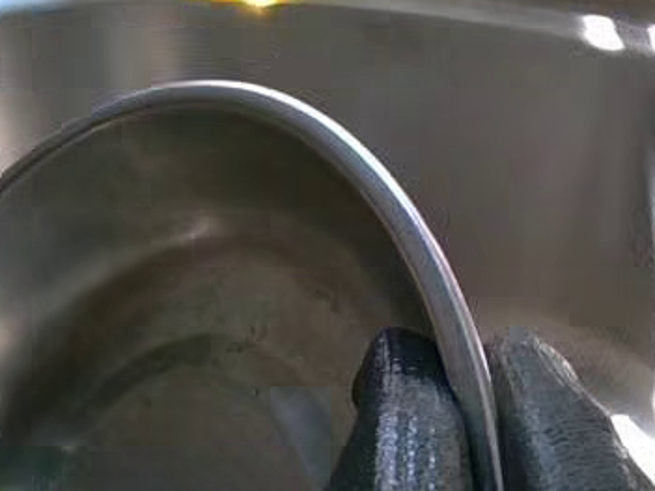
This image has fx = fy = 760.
The scene depth at the spot at 592,152 is 34.9 cm.
From the spot at 21,236 to the spot at 564,77 it is 25.4 cm.
Along the camera's viewing axis, the spot at 402,228 is 9.4 cm out.
From the camera, the spot at 564,77 is more distant than the spot at 101,402 by 16.7 cm.
With the spot at 73,336 set to zero depth, the spot at 585,176 sits at 17.2 cm.
A string stretched from the spot at 592,152 to the spot at 101,402 would measure 25.9 cm.
